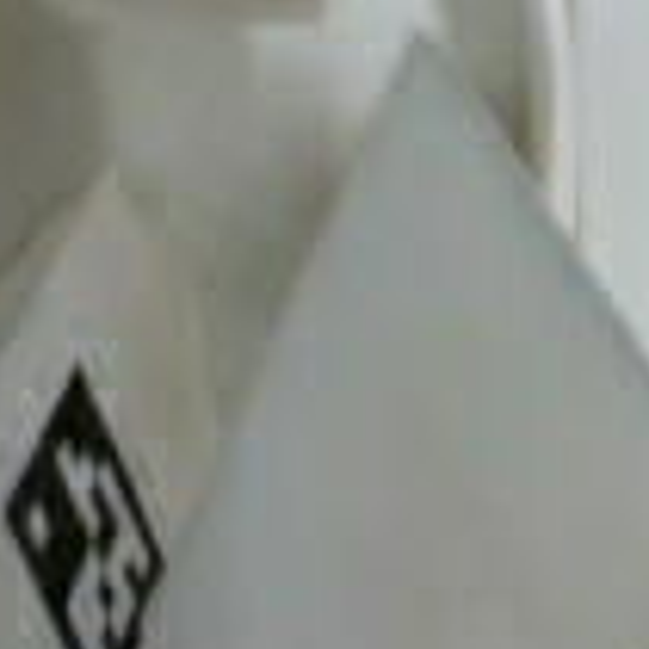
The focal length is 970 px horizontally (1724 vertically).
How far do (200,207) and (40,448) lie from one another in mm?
53

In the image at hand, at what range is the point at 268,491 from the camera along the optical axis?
0.268 ft

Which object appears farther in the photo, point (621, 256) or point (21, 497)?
point (621, 256)

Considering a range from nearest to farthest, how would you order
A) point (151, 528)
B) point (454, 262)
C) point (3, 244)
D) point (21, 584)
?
point (454, 262), point (21, 584), point (151, 528), point (3, 244)

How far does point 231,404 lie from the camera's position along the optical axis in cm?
17.2

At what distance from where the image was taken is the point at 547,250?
7.9cm

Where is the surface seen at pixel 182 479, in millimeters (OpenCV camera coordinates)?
(-20, 12, 140)

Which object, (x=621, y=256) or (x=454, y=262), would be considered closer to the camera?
(x=454, y=262)

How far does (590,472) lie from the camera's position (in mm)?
83

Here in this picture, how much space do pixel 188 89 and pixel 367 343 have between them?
0.292ft

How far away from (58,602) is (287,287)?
2.51 inches

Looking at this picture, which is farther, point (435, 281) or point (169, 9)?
point (169, 9)

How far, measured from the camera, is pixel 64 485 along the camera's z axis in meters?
0.119

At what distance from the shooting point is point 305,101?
0.163 meters

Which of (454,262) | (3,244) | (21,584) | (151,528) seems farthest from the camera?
(3,244)

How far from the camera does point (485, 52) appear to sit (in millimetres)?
156

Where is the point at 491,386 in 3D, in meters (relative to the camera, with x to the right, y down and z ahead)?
(0.014, 0.003, 0.081)

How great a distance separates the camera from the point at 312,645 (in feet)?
0.274

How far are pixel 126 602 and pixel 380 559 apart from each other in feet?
0.165

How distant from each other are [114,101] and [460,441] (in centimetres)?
9.6

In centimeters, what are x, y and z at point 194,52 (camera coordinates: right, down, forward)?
(-2.1, -2.5, 16.1)

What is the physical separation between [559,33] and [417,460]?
0.233 ft

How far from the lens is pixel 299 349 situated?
3.16 inches
